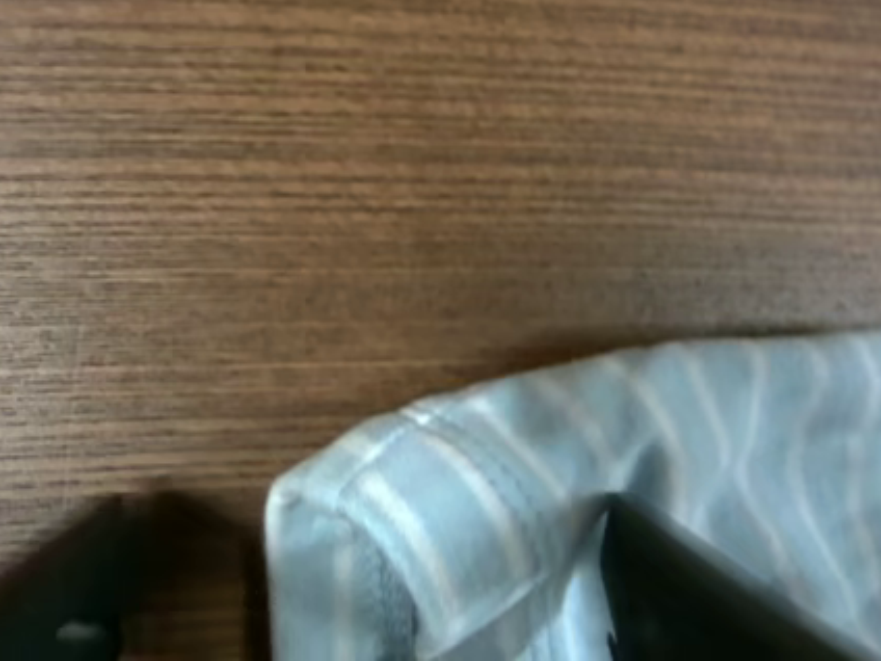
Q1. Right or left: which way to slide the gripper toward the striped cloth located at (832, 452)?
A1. right

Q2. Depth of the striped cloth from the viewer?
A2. approximately 112 mm

